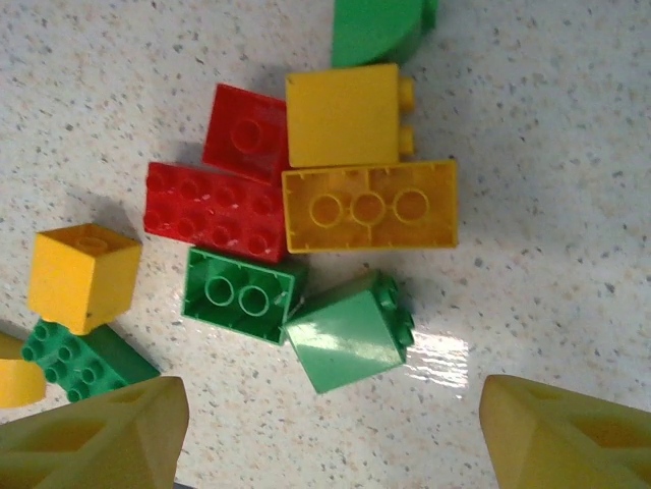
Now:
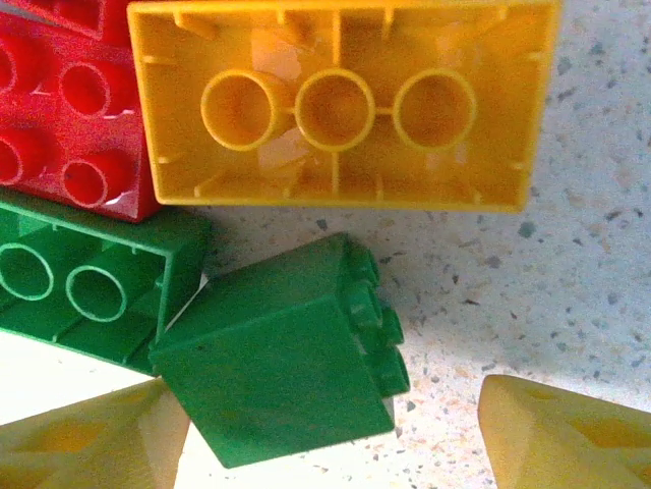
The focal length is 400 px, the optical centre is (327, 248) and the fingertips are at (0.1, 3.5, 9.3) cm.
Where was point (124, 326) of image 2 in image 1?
[266, 318]
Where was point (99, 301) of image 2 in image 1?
[254, 304]
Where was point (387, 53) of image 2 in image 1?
[388, 183]
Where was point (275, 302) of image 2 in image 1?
[342, 299]
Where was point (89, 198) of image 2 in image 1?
[257, 251]
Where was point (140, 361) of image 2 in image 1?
[273, 336]
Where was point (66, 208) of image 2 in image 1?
[245, 257]
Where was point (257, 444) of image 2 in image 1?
[335, 377]
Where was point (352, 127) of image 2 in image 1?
[375, 214]
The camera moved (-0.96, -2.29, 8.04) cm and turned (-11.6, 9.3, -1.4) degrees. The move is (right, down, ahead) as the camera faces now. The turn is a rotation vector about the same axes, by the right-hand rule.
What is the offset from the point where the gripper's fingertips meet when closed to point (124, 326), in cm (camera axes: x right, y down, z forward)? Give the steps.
Match in image 1: (266, 318)
Lens distortion: small
Corrected for the turn = (266, 318) rotated by (11.6, -9.3, 1.4) degrees = (198, 235)
Parallax in y = 235 - 326 = -91 px
Pixels from centre = 235 - 248 = -13 px
Depth = (focal length × move down - pixels from centre × move ahead) / parallax = (400 × (-2.29) - (-13) × 8.04) / (-91) = (-916 - (-104.52)) / (-91) = -811.48 / (-91) = 8.9 cm
Right of the camera = (x - centre x) × depth / focal length = (124 - 327) × 8.9 / 400 = -4.5 cm
Down from the camera = (y - centre y) × depth / focal length = (326 - 248) × 8.9 / 400 = 1.7 cm
From the fingertips = (right, down, depth) - fingertips = (-4.5, 1.7, 8.9) - (0.1, 3.5, 9.3) = (-4.6, -1.8, -0.4) cm
If I closed now, would that point be between the fingertips? maybe
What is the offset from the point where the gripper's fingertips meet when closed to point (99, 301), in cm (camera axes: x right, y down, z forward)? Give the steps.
Match in image 1: (254, 304)
Lens distortion: small
Corrected for the turn = (254, 304) rotated by (11.6, -9.3, 1.4) degrees = (184, 220)
Parallax in x = 184 - 99 = 85 px
Pixels from centre = 184 - 327 = -143 px
Depth = (focal length × move right - pixels from centre × move ahead) / parallax = (400 × (-0.96) - (-143) × 8.04) / 85 = (-384 - (-1149.72)) / 85 = 765.72 / 85 = 9.0 cm
Right of the camera = (x - centre x) × depth / focal length = (99 - 327) × 9.0 / 400 = -5.1 cm
Down from the camera = (y - centre y) × depth / focal length = (301 - 248) × 9.0 / 400 = 1.2 cm
From the fingertips = (right, down, depth) - fingertips = (-5.1, 1.2, 9.0) - (0.1, 3.5, 9.3) = (-5.2, -2.3, -0.3) cm
If I closed now, would that point be between the fingertips? no
